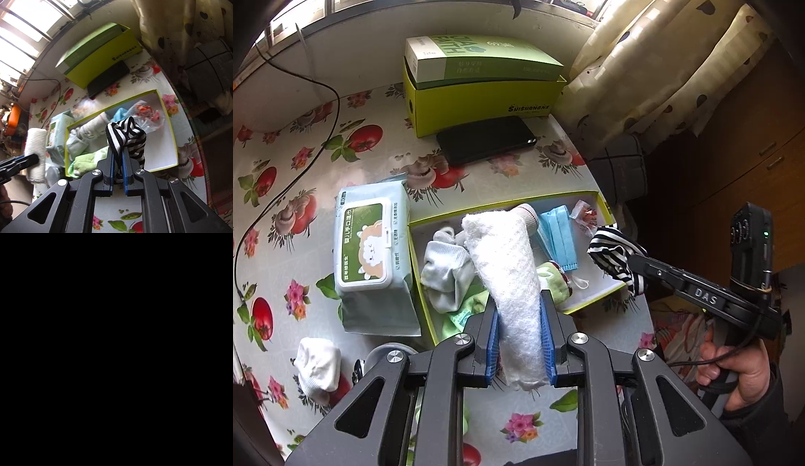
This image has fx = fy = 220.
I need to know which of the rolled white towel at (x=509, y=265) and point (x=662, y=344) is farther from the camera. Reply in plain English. Of the rolled white towel at (x=509, y=265) and point (x=662, y=344), the more distant from the viewpoint is point (x=662, y=344).
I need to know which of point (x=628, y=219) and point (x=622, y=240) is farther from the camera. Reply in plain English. Of point (x=628, y=219) and point (x=622, y=240), the more distant from the viewpoint is point (x=628, y=219).
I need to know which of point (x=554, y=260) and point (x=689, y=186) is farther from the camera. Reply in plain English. Of point (x=554, y=260) and point (x=689, y=186), the more distant from the viewpoint is point (x=689, y=186).
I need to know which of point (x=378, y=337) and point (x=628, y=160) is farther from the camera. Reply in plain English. Of point (x=378, y=337) and point (x=628, y=160), the more distant from the viewpoint is point (x=628, y=160).
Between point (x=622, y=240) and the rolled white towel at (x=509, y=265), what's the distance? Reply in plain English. The segment joining point (x=622, y=240) and the rolled white towel at (x=509, y=265) has a length of 16.8 centimetres.
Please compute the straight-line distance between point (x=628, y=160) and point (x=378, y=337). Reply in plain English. In the real scene, point (x=628, y=160) and point (x=378, y=337) are separated by 80.7 centimetres, point to point.
